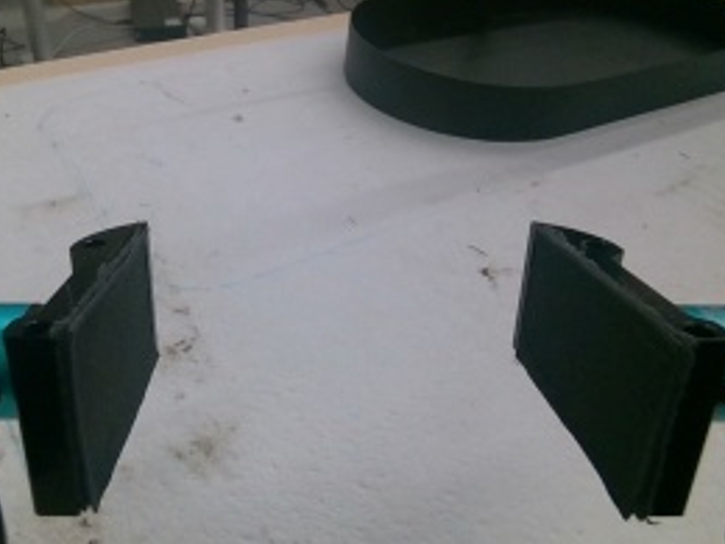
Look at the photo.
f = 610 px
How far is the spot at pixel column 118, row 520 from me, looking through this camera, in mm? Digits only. 148
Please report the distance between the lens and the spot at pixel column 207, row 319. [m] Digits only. 0.204
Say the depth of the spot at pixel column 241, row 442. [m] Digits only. 0.171
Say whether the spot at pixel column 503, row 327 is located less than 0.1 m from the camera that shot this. Nope.
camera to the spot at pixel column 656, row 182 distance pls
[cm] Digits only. 30.8
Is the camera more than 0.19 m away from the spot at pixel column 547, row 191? Yep.
